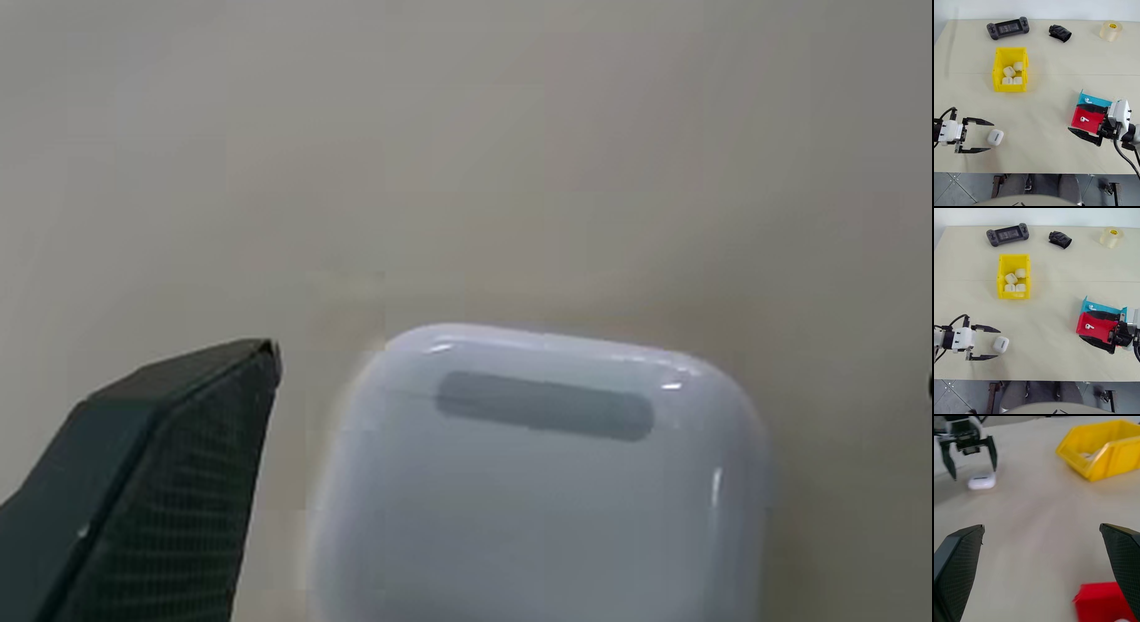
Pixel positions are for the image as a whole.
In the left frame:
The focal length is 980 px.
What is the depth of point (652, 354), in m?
0.132
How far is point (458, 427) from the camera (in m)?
0.125
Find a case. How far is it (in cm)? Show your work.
Location: (542, 521)
Opposite edges: (313, 495), (761, 560)
Apparent size = sqrt((761 - 313)^2 + (560 - 495)^2) = 453 px
Real size ≈ 5.7 cm
Depth = focal length * real size / apparent size = 980 * 5.7 / 453 = 12.3 cm
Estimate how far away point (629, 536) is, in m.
0.114
